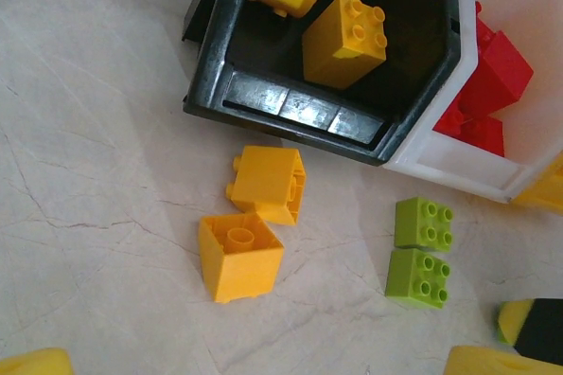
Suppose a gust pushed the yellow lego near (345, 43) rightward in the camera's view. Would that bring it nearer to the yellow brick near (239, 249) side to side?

no

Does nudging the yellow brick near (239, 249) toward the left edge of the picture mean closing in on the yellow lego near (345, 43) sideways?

no

